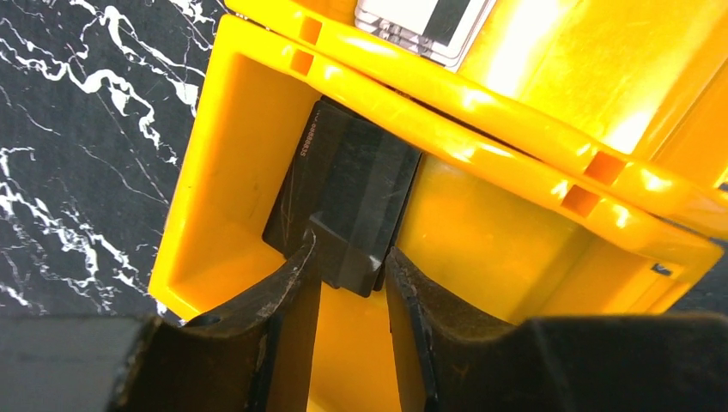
<question>i need the depth for pixel (x=452, y=45)
Reply in plain English.</question>
<answer>That's 16.0 centimeters.</answer>
<question>Estimate the distance between the camera and pixel (x=476, y=236). Reply in plain English.</question>
<answer>17.8 centimeters or so.</answer>
<question>Give an estimate of the distance between pixel (x=352, y=295) and pixel (x=294, y=192). Reply in plain English.</question>
<answer>Looks like 6.2 centimeters.</answer>
<question>What's the depth of pixel (x=294, y=192) in this frame? Reply in plain English.</question>
<answer>I'd estimate 19.0 centimeters.</answer>
<question>Find the distance between pixel (x=609, y=64) and the camera. Reply in plain English.</question>
<answer>It's 14.6 centimeters away.</answer>
<question>Camera distance of pixel (x=610, y=237)? Reply in plain English.</question>
<answer>I'd estimate 9.3 centimeters.</answer>
